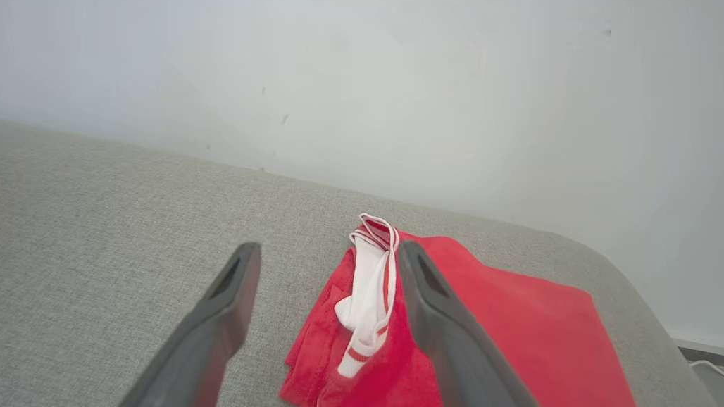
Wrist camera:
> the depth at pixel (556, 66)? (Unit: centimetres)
Estimated at 45.9 cm.
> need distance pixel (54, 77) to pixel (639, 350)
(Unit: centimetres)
Around 78.8 cm.
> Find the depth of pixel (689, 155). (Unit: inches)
Depth: 20.3 in.
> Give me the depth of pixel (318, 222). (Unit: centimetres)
Roughly 32.2 cm from the viewpoint.
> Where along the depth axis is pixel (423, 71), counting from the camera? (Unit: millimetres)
470 mm from the camera.
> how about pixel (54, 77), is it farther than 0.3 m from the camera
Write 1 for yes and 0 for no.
1
